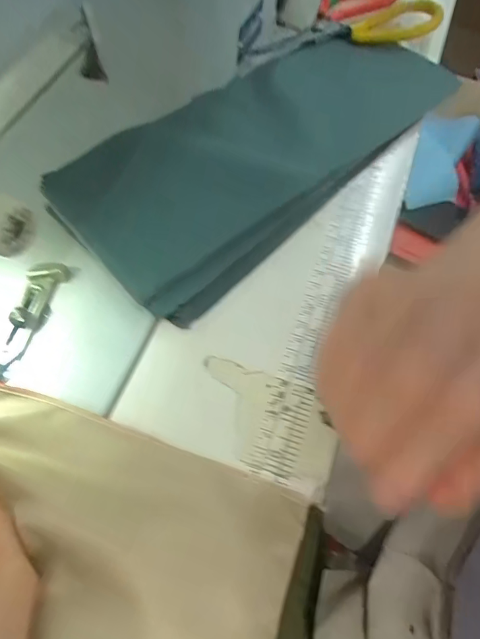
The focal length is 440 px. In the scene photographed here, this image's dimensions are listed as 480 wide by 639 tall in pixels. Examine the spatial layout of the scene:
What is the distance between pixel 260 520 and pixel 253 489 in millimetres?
16

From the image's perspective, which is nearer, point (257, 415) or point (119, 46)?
point (257, 415)

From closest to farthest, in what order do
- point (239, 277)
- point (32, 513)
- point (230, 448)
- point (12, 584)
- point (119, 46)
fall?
point (12, 584), point (32, 513), point (230, 448), point (239, 277), point (119, 46)

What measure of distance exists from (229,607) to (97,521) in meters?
0.069

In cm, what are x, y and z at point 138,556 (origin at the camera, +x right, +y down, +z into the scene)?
(-4.4, 10.3, 19.2)

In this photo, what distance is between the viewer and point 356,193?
32.6 cm

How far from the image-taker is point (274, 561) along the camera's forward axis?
8.00 inches

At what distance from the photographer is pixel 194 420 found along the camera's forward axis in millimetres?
245

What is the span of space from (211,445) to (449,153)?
653 millimetres

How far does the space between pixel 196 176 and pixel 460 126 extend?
0.526 m

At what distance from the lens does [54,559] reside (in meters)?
0.197

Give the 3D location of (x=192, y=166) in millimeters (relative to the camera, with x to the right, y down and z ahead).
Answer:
(-35, -113, 326)

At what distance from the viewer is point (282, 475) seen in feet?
0.761

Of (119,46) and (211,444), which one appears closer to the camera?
(211,444)

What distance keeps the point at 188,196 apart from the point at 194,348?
119 millimetres

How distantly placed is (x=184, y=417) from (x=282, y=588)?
95mm

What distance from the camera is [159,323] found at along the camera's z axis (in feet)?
0.884

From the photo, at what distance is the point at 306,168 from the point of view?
0.326m

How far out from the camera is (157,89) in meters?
0.359

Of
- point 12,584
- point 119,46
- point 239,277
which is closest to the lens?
point 12,584

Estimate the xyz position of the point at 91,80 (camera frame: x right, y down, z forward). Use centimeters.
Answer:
(-12.4, -19.9, 36.7)

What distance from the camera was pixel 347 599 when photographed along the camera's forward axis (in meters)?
0.363
